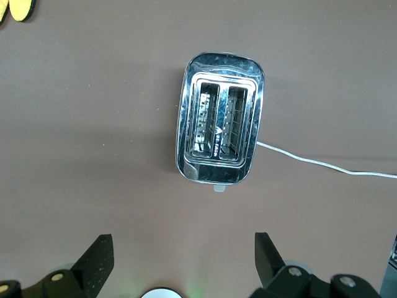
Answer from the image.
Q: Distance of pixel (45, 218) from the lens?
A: 66.4 cm
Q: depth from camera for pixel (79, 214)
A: 66.5 cm
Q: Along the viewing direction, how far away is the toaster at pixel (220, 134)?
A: 45.6 cm
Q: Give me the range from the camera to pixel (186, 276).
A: 71.4 cm
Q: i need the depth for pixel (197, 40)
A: 59.2 cm
